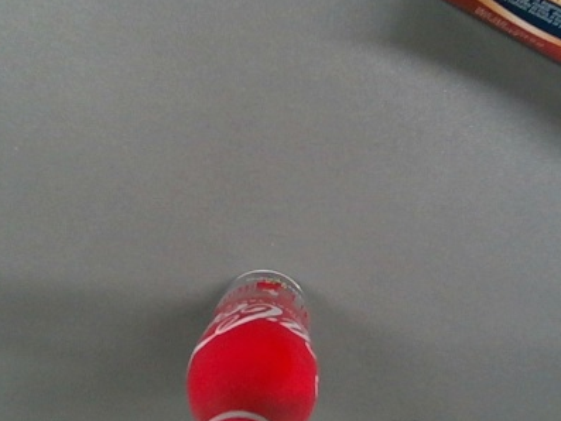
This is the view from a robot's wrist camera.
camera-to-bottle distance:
184 millimeters
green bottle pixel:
not in view
